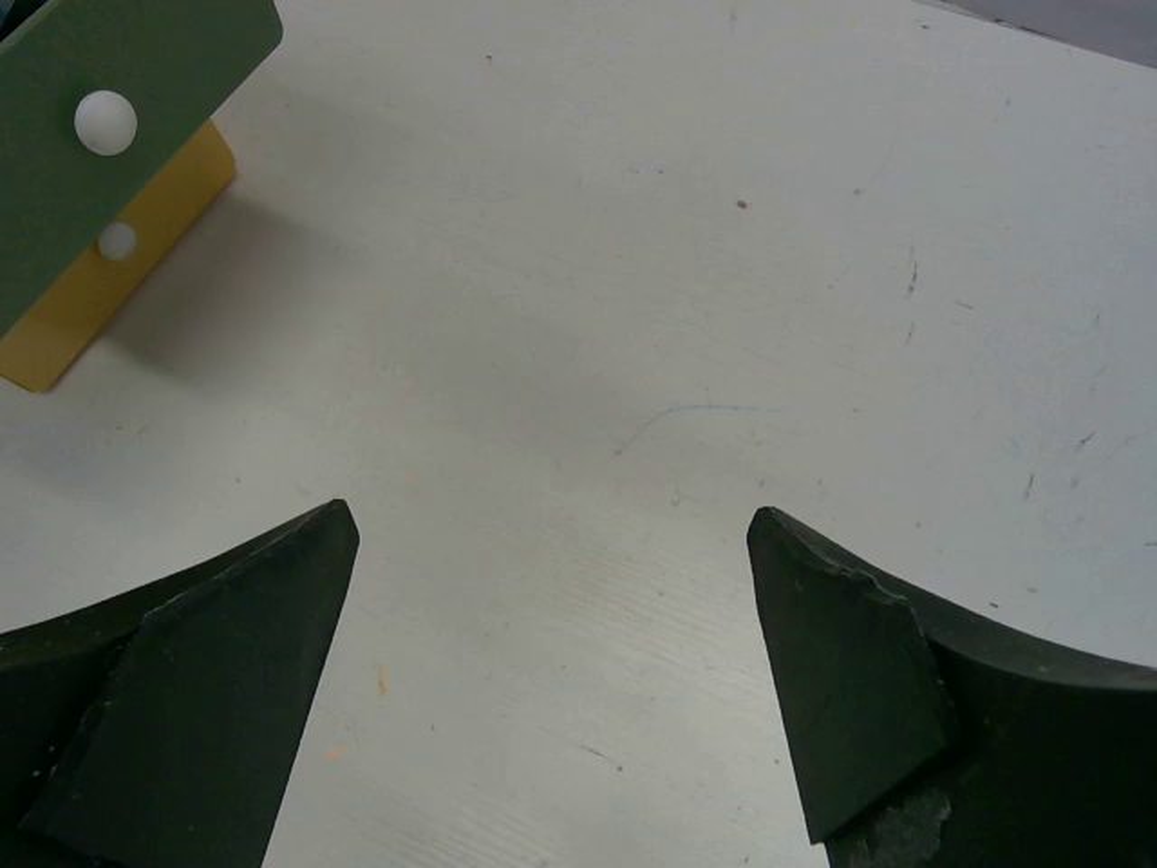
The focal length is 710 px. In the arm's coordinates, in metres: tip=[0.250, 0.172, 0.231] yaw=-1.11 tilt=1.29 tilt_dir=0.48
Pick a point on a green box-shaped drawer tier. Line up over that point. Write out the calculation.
Green box-shaped drawer tier: at (174, 55)
Going straight down, the gripper lands at: (583, 651)
Offset right in the image ≈ -0.146 m
Offset up in the image ≈ 0.187 m
Image right, in the arm's axes = (cos(yaw), sin(yaw)) = (cos(-1.11), sin(-1.11)) = (0.445, -0.896)
Image up, in the arm's axes = (-sin(yaw), cos(yaw)) = (0.896, 0.445)
Move = offset right × image right + offset up × image up = -0.146 × (0.445, -0.896) + 0.187 × (0.896, 0.445) = (0.103, 0.214) m
Goal = tip + move = (0.250, 0.172) + (0.103, 0.214) = (0.353, 0.386) m
Length of the move = √(0.103² + 0.214²) = 0.237 m
Lined up already (within 0.02 m)? 0.237 ≥ 0.02, so no
